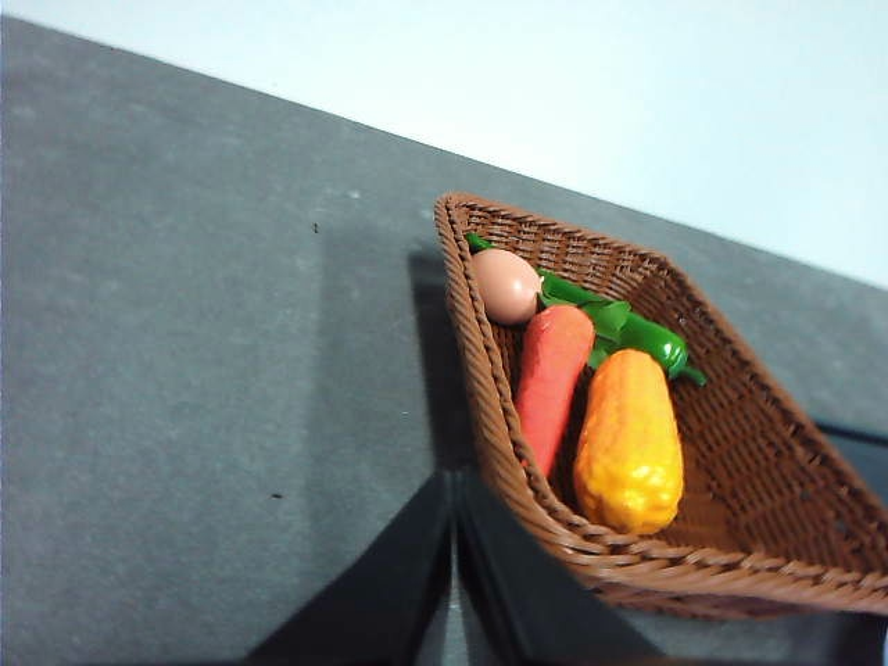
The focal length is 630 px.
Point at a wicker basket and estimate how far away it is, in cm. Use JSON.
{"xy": [779, 533], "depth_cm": 31.2}
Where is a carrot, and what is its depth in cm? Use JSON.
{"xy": [559, 336], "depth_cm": 34.8}
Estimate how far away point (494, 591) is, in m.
0.080
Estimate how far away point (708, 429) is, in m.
0.375
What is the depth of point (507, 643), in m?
0.073
